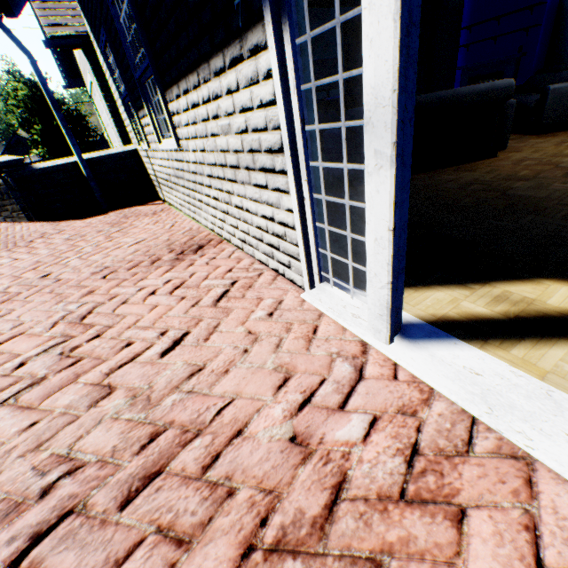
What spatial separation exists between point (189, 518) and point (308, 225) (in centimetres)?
150

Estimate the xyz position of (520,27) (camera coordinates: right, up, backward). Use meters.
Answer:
(5.97, 6.48, -7.17)

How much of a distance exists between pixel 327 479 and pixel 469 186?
3.66 meters

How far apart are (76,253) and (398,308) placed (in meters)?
4.13

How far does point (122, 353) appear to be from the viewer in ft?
6.22

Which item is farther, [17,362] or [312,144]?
[17,362]

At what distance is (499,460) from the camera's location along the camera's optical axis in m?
1.07

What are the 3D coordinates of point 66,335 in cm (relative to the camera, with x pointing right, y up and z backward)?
(-166, -40, -216)

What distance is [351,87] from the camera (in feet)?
26.8

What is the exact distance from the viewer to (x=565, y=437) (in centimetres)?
99

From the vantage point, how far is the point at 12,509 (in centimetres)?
116

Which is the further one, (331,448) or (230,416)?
(230,416)

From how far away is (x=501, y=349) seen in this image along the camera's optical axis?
4.44 feet

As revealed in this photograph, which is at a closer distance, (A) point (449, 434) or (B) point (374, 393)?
(A) point (449, 434)

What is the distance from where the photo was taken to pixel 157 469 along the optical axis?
1.22 m

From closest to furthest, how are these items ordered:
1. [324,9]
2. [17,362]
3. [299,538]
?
1. [299,538]
2. [17,362]
3. [324,9]

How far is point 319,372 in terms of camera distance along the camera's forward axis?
1540 mm

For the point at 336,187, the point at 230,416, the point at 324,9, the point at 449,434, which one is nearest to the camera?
the point at 449,434

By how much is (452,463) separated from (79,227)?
5.93 m

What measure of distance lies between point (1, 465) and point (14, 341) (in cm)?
122

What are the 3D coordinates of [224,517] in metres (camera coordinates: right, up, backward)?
(-0.22, -0.85, -1.03)

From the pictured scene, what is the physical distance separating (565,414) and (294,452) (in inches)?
40.8

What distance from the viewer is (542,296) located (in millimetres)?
1609
